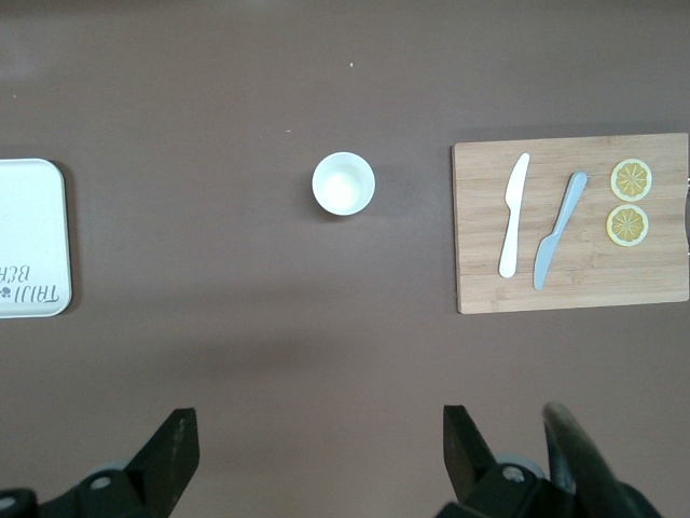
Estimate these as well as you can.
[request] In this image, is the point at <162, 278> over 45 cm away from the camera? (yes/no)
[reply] Yes
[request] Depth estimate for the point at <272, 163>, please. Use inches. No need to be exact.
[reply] 23 in
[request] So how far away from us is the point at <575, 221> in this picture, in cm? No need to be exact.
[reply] 58 cm
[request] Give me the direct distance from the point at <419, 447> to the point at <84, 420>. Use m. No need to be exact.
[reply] 0.49 m
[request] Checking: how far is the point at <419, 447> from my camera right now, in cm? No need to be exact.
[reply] 61 cm
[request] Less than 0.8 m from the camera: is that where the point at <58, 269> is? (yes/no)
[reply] Yes
